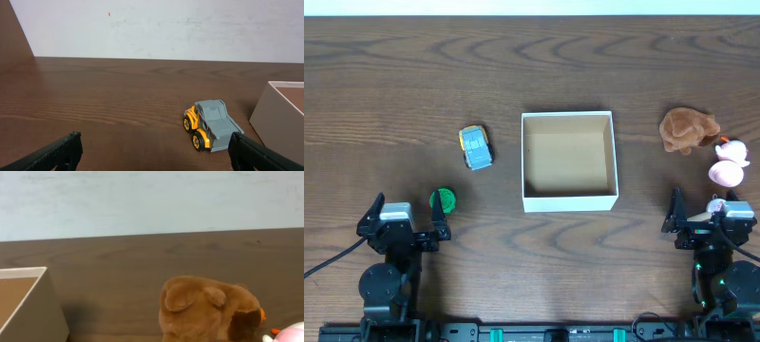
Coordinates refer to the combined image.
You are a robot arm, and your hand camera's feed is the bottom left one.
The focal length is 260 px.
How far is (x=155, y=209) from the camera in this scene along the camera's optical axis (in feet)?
1.875

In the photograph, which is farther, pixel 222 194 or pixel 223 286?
pixel 222 194

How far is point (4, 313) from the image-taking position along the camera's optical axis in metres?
0.306

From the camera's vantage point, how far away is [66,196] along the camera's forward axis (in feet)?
1.885

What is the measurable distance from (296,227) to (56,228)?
1.799ft

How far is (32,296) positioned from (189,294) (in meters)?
0.151

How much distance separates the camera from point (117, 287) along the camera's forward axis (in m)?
0.427

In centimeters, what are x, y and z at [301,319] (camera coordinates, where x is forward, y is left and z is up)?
(32.5, -19.9, -8.3)

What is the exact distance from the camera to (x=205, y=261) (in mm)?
484

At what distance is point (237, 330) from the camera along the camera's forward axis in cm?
27.1

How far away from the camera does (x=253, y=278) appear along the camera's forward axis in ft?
1.376

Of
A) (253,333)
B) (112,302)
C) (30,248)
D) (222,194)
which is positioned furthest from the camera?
(30,248)

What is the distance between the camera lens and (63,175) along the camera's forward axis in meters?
0.555

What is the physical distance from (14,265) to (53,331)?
0.298 meters

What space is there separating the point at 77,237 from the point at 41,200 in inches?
4.20

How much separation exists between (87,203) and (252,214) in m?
0.360

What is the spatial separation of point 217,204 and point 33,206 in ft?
1.312

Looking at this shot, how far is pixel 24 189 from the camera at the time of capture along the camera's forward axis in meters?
0.578

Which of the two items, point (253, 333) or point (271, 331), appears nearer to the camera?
point (253, 333)

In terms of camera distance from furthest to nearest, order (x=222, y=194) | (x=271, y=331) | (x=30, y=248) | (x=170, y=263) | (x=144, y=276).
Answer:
(x=30, y=248), (x=222, y=194), (x=170, y=263), (x=144, y=276), (x=271, y=331)

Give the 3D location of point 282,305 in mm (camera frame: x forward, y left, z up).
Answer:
(352, -185, -70)

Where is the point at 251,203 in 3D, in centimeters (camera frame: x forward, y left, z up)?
(55.8, -21.6, 11.5)

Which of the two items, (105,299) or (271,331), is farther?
(105,299)
